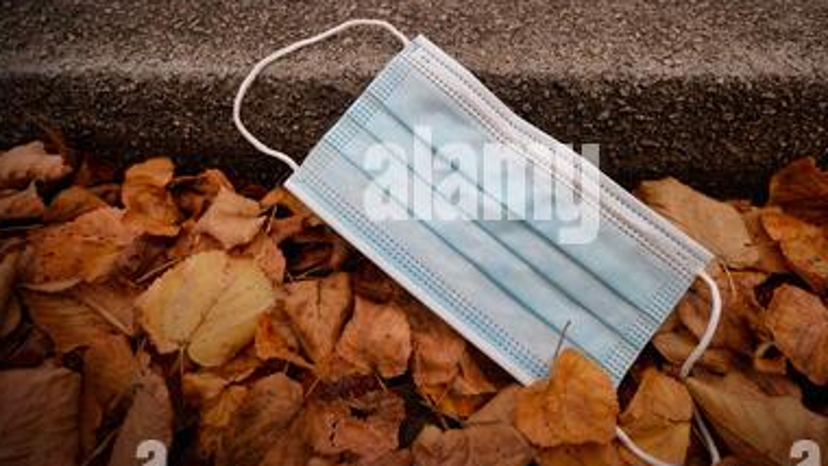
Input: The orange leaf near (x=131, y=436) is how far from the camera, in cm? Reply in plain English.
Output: The orange leaf near (x=131, y=436) sits about 31.8 cm away.
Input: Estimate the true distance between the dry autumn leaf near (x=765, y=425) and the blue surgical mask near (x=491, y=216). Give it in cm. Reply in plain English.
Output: It's about 14.9 cm.
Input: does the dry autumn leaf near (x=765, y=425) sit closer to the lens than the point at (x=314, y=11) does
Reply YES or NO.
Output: YES.
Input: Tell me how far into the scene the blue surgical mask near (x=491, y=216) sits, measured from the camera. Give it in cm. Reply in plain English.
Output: That's 36.1 cm.
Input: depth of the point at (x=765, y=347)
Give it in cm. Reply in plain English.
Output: 34.7 cm or so.
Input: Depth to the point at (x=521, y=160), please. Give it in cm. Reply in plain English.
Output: Roughly 36.4 cm.
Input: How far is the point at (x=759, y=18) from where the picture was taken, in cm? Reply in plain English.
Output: Maybe 39.9 cm.
